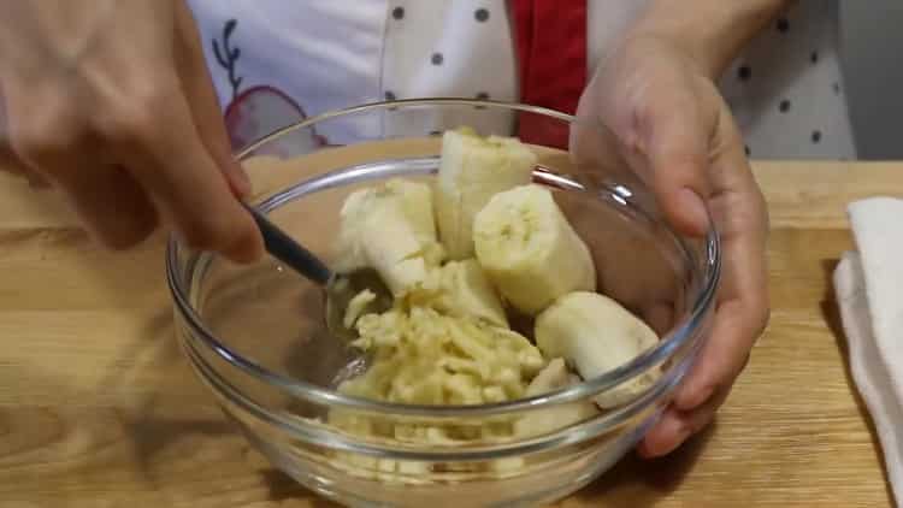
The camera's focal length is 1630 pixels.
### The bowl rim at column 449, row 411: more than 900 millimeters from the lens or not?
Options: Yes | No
No

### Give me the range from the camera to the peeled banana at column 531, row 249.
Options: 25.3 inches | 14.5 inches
25.3 inches

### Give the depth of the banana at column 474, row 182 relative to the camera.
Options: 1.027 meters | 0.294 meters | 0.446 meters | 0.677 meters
0.677 meters

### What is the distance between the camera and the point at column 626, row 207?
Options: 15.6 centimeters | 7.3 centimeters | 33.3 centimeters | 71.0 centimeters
71.0 centimeters

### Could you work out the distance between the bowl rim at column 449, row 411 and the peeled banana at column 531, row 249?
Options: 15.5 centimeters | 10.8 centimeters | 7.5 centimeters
10.8 centimeters

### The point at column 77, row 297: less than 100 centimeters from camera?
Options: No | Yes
Yes

